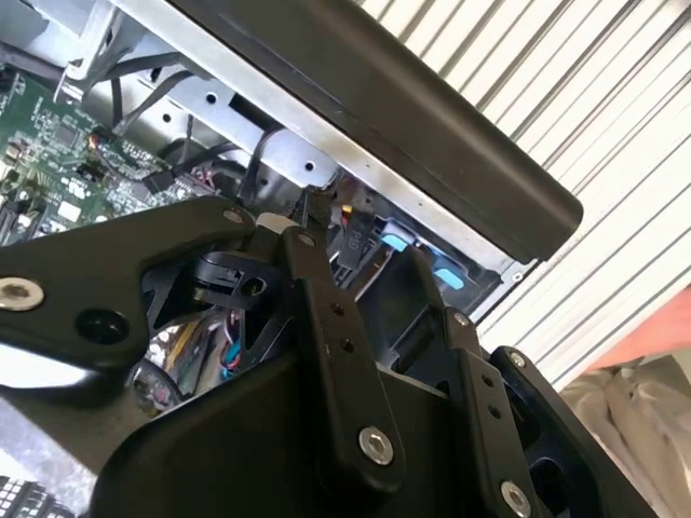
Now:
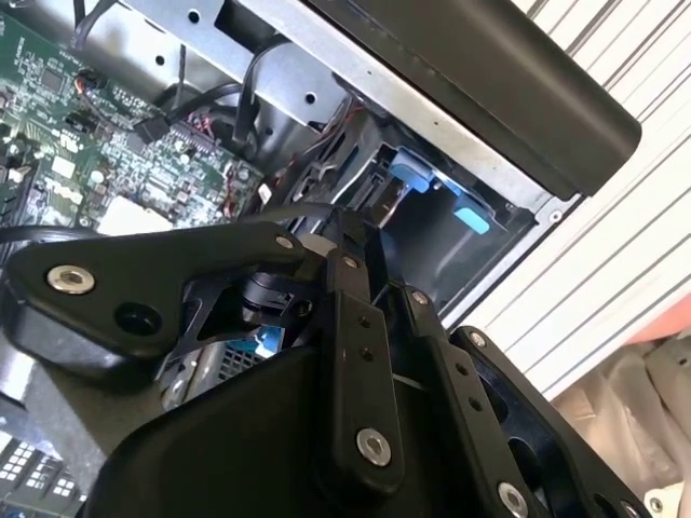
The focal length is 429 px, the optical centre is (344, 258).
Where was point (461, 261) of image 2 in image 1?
hidden
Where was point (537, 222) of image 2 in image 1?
[502, 281]
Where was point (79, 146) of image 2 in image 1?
[86, 193]
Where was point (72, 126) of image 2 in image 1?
[82, 176]
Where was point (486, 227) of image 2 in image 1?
[461, 284]
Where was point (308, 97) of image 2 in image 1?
[307, 165]
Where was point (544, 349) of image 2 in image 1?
hidden
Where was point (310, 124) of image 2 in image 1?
[308, 186]
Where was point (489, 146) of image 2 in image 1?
[463, 222]
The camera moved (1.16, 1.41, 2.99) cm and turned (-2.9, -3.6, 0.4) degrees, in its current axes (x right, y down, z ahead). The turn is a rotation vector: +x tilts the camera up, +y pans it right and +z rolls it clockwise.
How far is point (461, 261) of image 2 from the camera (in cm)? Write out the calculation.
Match in image 1: hidden, so can't triangulate
Depth ~ 21.0 cm
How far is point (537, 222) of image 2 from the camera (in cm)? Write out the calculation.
Match in image 1: (502, 281)
Lens distortion: small
Corrected for the turn = (502, 281) rotated by (2.9, 3.6, -0.4) degrees = (533, 258)
Parallax in y = 258 - 222 = 36 px
Pixels from centre = 258 - 258 = 0 px
Depth = (focal length * move down - pixels from centre * move ahead) / parallax = (429 * 1.41 - 0 * 2.99) / 36 = (604.89 - 0) / 36 = 604.89 / 36 = 16.8 cm
